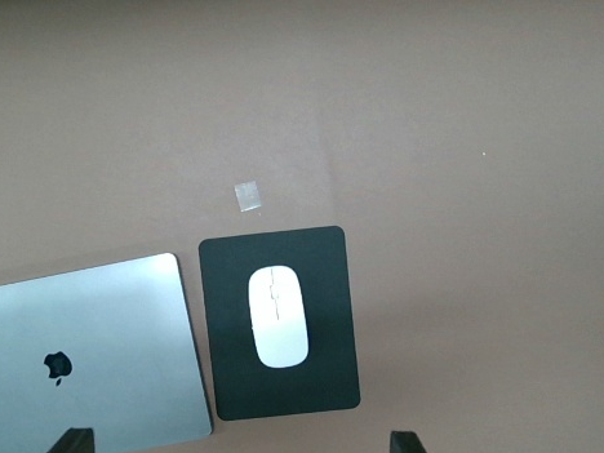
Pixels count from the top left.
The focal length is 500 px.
[request] How much is the width of the white mouse at <278, 315>? (Unit: centimetres)
[reply] 5.7
[request] In the real world, how long is the white mouse at <278, 315>? (Unit: centimetres)
[reply] 11.2
[request] How much distance separates the camera from the white mouse at <278, 315>? (Unit: centimetres)
[reply] 54.3
[request] Depth estimate for the closed silver laptop at <66, 365>, please. (Unit: centimetres)
[reply] 55.6
